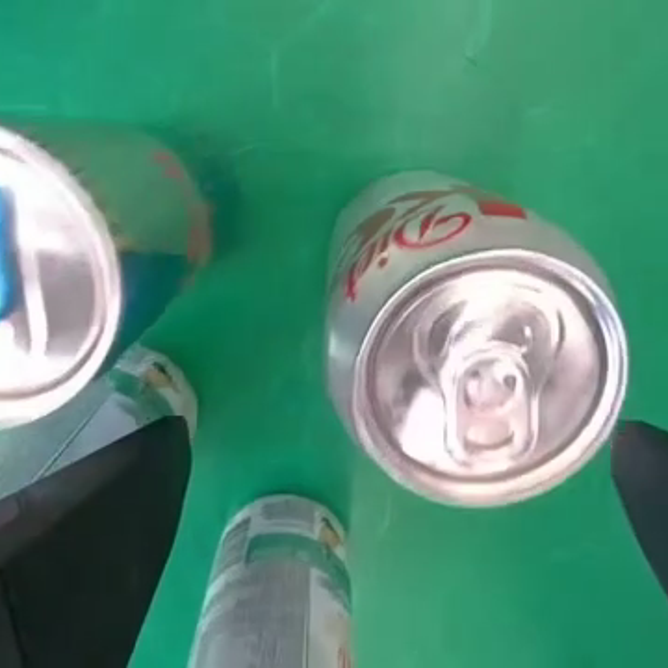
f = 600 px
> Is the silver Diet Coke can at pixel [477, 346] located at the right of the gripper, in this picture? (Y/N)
Y
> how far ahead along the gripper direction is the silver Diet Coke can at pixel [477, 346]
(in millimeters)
About 35 mm.
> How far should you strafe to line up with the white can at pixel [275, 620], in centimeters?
About 3.4 cm to the left.
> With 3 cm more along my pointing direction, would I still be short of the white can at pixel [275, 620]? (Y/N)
Y
